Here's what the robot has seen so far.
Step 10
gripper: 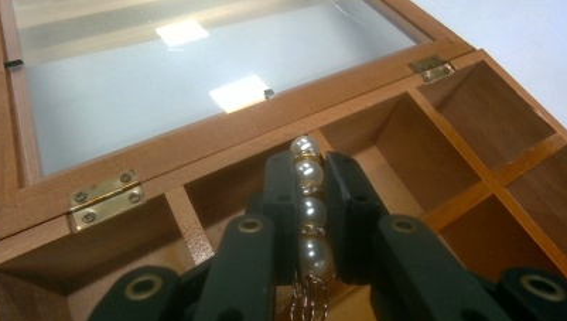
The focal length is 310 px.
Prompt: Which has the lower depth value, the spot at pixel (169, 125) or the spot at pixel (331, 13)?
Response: spot at pixel (169, 125)

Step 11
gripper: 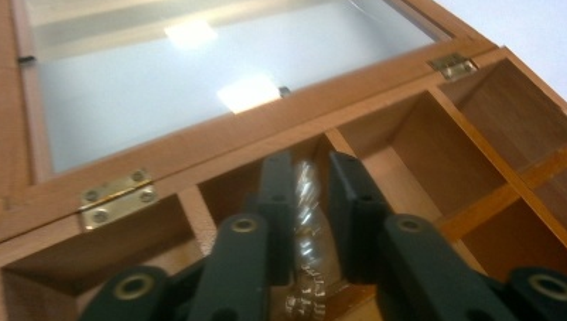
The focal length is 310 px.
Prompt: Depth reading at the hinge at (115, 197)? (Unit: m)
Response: 0.108

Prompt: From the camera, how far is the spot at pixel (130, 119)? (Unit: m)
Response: 0.177

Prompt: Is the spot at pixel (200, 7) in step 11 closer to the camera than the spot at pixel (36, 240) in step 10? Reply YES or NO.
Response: NO

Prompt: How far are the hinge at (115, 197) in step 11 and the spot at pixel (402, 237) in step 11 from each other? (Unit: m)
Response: 0.095

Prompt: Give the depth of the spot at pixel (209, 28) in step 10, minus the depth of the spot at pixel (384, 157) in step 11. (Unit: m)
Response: 0.033

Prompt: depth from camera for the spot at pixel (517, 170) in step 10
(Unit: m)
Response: 0.148

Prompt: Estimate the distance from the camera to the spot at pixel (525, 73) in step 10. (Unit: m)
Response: 0.258

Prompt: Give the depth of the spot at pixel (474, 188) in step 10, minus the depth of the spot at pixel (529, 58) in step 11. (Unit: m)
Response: -0.115

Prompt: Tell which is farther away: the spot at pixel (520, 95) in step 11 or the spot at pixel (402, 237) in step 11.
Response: spot at pixel (520, 95) in step 11

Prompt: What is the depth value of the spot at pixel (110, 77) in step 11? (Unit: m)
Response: 0.187

